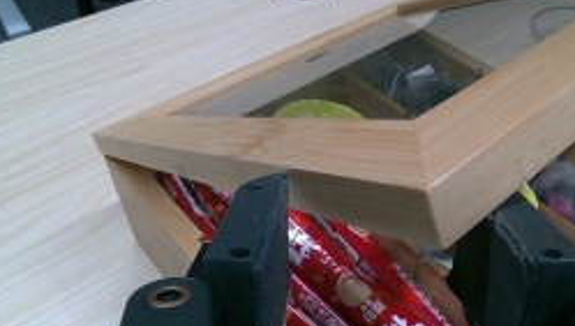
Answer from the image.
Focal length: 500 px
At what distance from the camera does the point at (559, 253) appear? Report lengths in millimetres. 68 millimetres
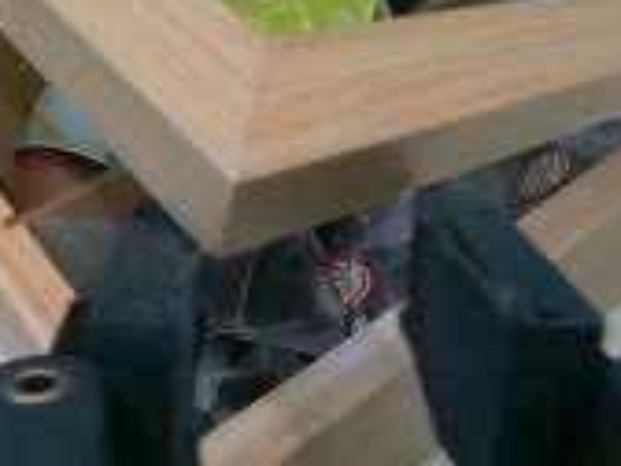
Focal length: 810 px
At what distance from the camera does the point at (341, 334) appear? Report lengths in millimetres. 187 millimetres
